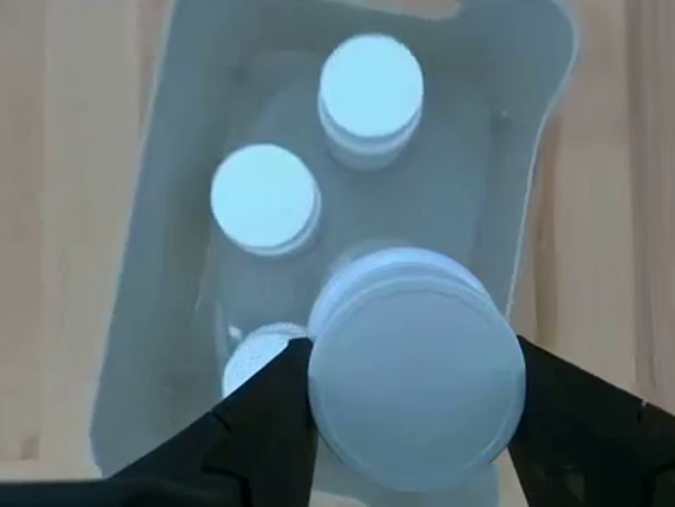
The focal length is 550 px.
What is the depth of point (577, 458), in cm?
7.3
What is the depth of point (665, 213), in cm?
26.3
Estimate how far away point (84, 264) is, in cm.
26.1
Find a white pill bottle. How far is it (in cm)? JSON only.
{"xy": [415, 364], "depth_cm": 9.1}
